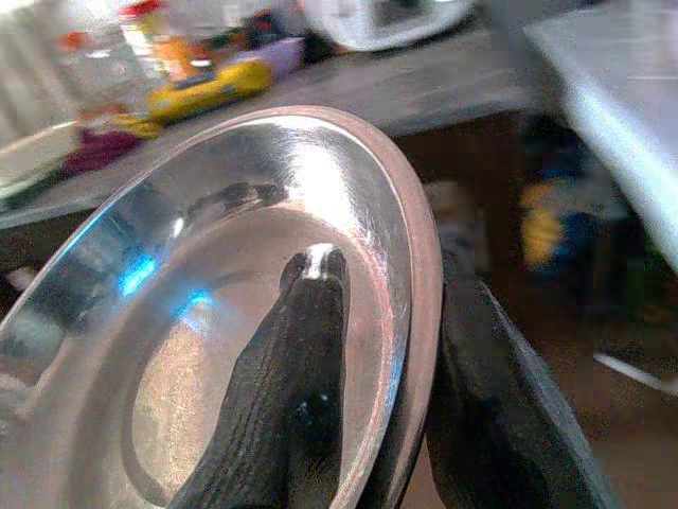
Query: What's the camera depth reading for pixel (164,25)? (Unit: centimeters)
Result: 106.0cm.
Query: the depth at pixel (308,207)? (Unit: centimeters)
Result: 15.8cm.
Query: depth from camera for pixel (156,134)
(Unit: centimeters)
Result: 83.0cm.
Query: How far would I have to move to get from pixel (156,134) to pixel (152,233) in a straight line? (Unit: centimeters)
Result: 72.7cm.
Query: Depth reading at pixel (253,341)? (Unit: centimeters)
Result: 7.2cm.
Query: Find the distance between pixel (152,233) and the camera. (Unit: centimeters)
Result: 19.0cm.
